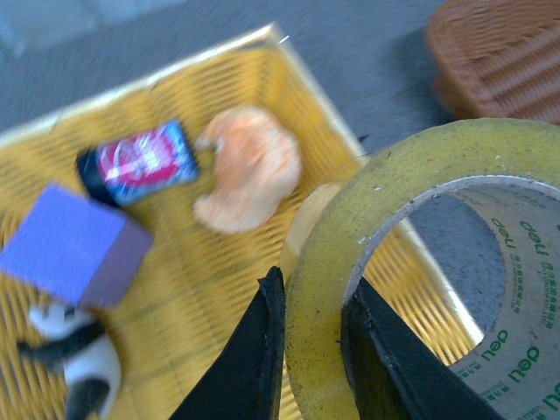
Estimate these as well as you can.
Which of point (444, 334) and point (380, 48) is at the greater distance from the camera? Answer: It would be point (380, 48).
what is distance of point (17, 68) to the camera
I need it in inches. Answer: 12.7 inches from the camera.
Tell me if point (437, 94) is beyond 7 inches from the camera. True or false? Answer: true
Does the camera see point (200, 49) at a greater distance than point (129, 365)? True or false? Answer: true
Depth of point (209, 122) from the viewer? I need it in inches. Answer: 11.1 inches from the camera.
